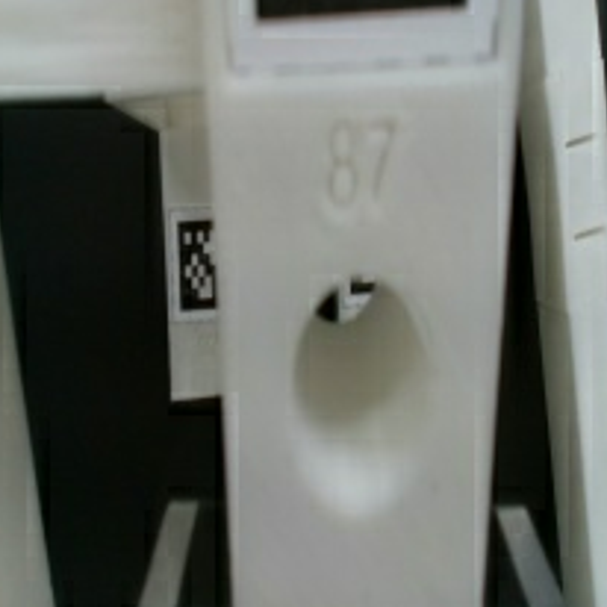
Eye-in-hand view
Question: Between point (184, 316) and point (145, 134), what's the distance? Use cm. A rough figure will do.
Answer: 6 cm

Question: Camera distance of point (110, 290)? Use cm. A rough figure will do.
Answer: 22 cm

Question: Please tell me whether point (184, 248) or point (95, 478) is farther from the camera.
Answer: point (95, 478)

